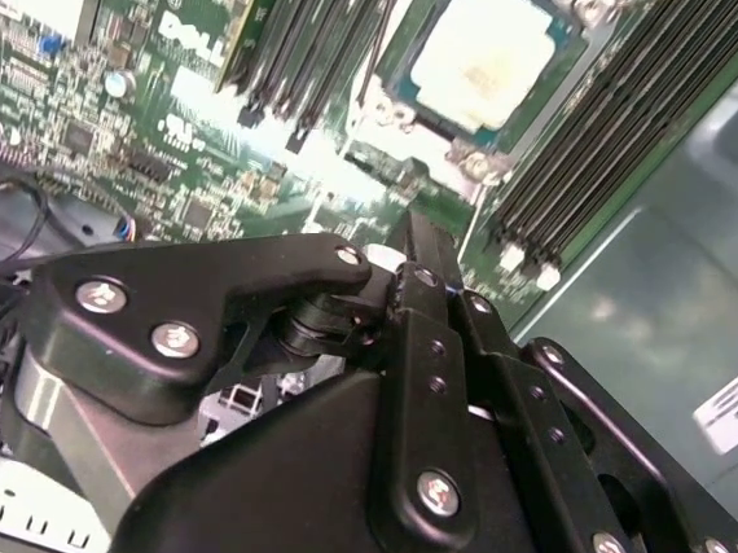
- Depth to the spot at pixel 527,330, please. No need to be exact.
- Estimated at 25 centimetres.
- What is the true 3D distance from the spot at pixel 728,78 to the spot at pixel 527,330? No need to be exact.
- Somewhere around 14 centimetres.
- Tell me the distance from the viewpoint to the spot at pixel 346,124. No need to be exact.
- Somewhere near 21 centimetres.
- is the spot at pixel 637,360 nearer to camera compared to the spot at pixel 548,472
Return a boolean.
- False
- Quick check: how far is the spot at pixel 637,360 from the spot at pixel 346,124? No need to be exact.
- It comes to 15 centimetres.
